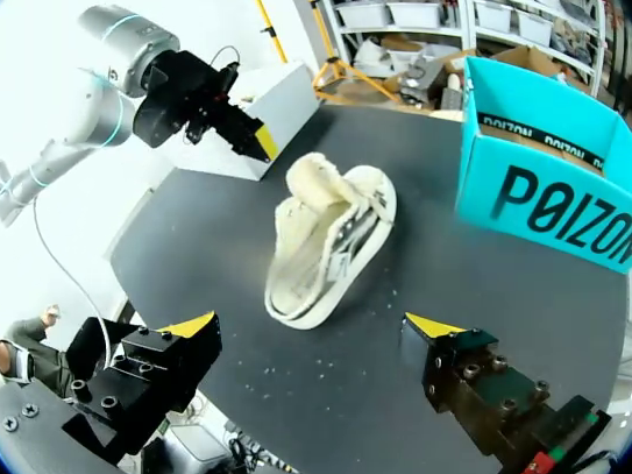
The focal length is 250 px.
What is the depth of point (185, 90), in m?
0.190
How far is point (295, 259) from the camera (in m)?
0.309
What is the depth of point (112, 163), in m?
1.044
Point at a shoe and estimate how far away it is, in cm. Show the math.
Location: (314, 226)
Edges: (276, 233), (372, 257)
Size in pixels = √((372 - 276)² + (257 - 233)²) = 99 px
Real size ≈ 13.0 cm
Distance = focal length × real size / size in pixels = 250 × 13.0 / 99 = 32.8 cm
